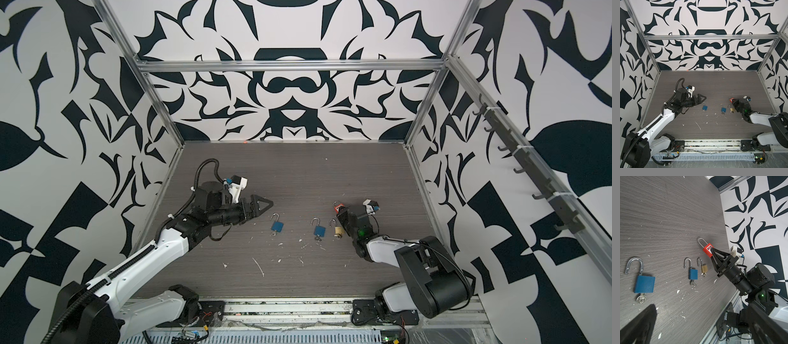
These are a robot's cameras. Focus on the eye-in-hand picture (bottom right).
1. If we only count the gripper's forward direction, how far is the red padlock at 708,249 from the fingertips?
29.8 cm
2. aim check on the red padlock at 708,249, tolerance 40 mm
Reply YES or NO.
NO
